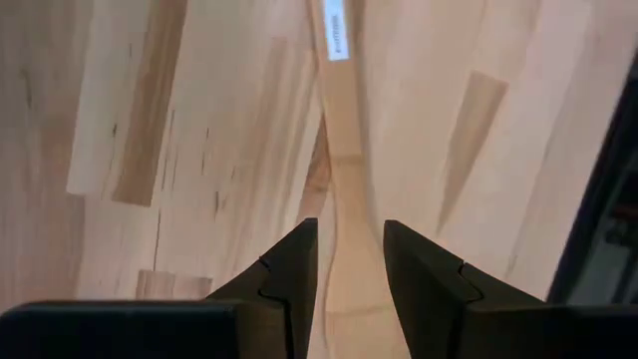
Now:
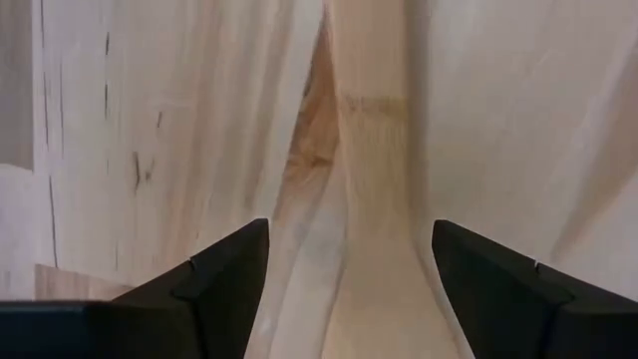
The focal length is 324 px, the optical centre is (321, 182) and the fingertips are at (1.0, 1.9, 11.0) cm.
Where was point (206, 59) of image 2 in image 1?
[262, 139]
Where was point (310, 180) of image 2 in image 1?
[315, 200]
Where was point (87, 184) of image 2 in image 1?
[184, 213]
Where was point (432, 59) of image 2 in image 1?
[373, 138]
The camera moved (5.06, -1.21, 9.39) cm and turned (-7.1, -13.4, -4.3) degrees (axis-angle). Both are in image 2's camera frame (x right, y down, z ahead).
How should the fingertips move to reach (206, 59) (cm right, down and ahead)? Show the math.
In image 1: (262, 139)
Lens distortion: small
With the camera's turn undone = (262, 139) rotated by (7.1, 13.4, 4.3) degrees = (343, 96)
Disparity in x = 343 - 206 = 137 px
Pixels from centre = 343 - 321 = 22 px
Depth = (focal length × move right - pixels from centre × move ahead) / disparity = (324 × 5.06 - 22 × 9.39) / 137 = (1639.44 - 206.58) / 137 = 1432.86 / 137 = 10.5 cm
Right of the camera = (x - centre x) × depth / focal length = (206 - 321) × 10.5 / 324 = -3.7 cm
Down from the camera = (y - centre y) × depth / focal length = (59 - 182) × 10.5 / 324 = -4.0 cm
Offset = (right, down, depth) - fingertips = (-3.7, -4.0, 10.5) - (1.0, 1.9, 11.0) = (-4.7, -5.9, -0.5) cm
Between the fingers? no
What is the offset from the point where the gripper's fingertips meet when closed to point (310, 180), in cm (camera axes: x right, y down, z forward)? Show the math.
In image 1: (315, 200)
Lens distortion: small
With the camera's turn undone = (315, 200) rotated by (7.1, 13.4, 4.3) degrees = (392, 162)
Disparity in x = 392 - 310 = 82 px
Pixels from centre = 392 - 321 = 71 px
Depth = (focal length × move right - pixels from centre × move ahead) / disparity = (324 × 5.06 - 71 × 9.39) / 82 = (1639.44 - 666.69) / 82 = 972.75 / 82 = 11.9 cm
Right of the camera = (x - centre x) × depth / focal length = (310 - 321) × 11.9 / 324 = -0.4 cm
Down from the camera = (y - centre y) × depth / focal length = (180 - 182) × 11.9 / 324 = -0.1 cm
Offset = (right, down, depth) - fingertips = (-0.4, -0.1, 11.9) - (1.0, 1.9, 11.0) = (-1.4, -2.0, 0.9) cm
Between the fingers? no
